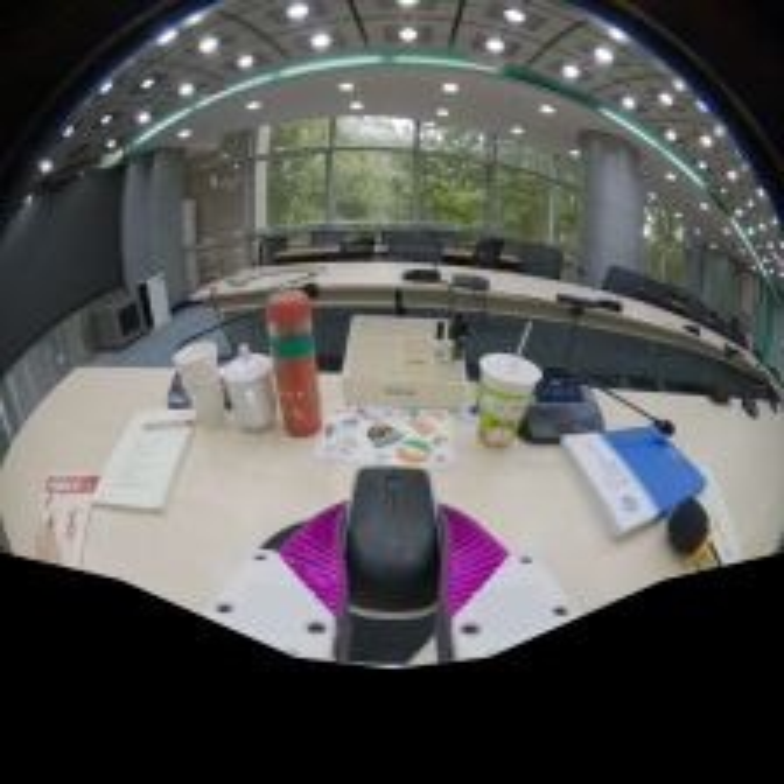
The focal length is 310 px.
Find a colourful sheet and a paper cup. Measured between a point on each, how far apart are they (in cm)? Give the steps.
Colourful sheet: pixel (386, 439), depth ≈ 48.2 cm
Paper cup: pixel (509, 397), depth ≈ 39.7 cm
Gap in the image plane ≈ 18.1 cm
Depth gap = 48.2 - 39.7 = 8.5 cm
Straight-line distance = √(gap in the image plane² + depth gap²) = √(18.1² + 8.5²) = 20.0 cm
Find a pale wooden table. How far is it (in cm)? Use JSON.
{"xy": [211, 509], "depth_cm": 33.6}
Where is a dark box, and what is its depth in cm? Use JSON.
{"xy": [565, 411], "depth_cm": 49.2}
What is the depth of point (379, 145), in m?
3.702
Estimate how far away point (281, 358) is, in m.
0.410
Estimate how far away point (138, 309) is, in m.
2.944
